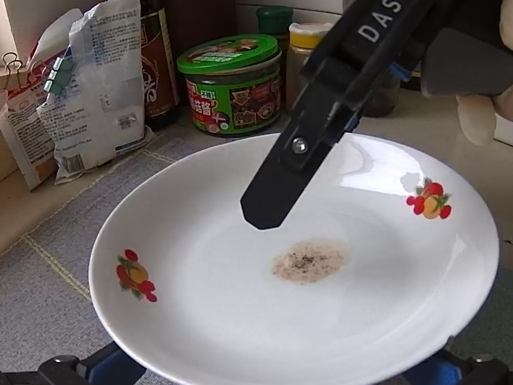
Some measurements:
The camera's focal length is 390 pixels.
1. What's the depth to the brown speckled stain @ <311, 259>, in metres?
0.178
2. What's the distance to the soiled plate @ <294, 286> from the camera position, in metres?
0.165
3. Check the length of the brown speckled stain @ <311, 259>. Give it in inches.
1.3
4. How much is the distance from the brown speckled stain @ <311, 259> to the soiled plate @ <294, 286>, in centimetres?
1.8
